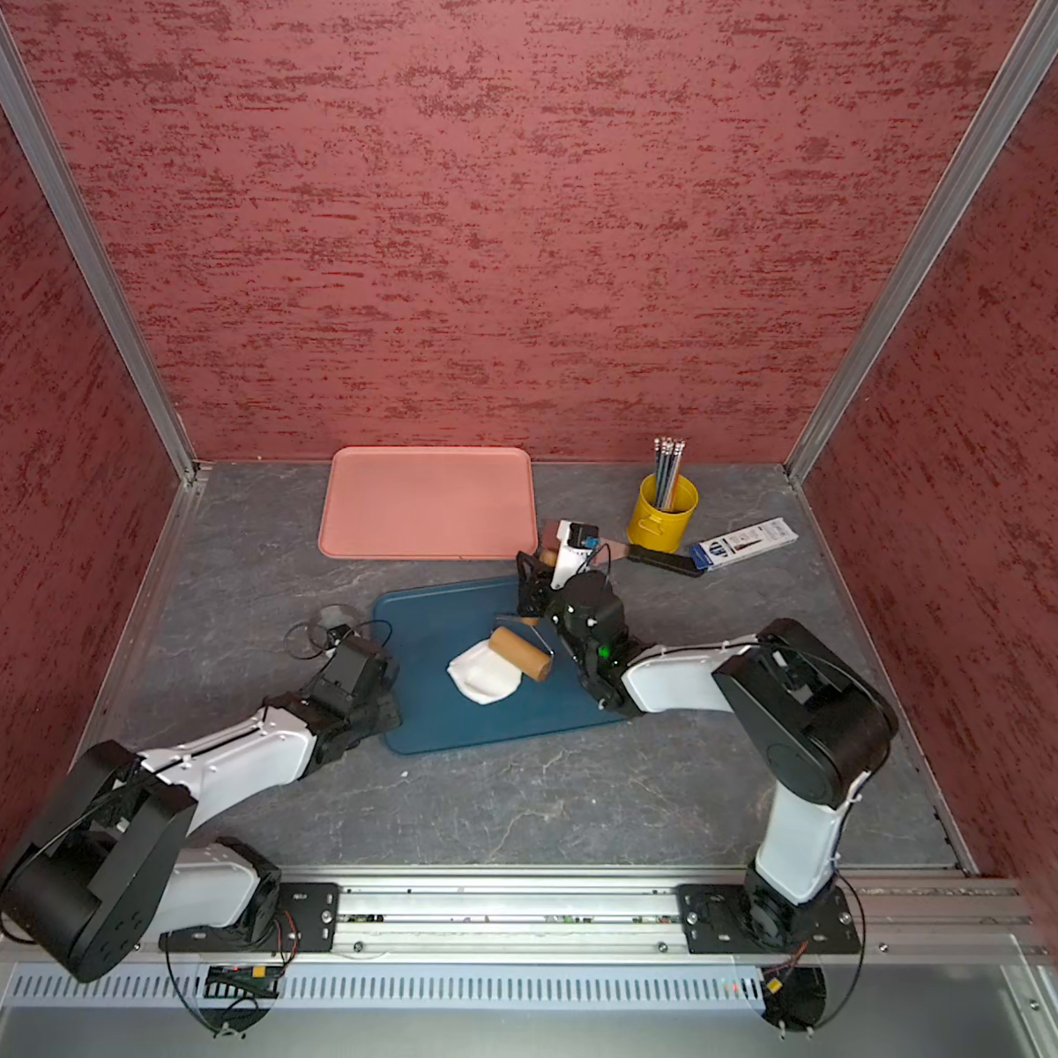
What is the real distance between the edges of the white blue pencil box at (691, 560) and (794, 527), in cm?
20.1
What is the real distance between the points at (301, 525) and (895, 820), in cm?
98.5
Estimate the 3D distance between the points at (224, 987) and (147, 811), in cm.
45.7
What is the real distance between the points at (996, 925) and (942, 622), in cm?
37.0
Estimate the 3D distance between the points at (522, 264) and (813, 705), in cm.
71.4
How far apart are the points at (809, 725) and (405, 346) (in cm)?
81.0
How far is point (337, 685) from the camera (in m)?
0.708
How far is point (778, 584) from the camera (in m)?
1.075
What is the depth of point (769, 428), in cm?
120.7
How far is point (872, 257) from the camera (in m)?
0.948
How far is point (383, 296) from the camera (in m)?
0.991
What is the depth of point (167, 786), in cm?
46.5
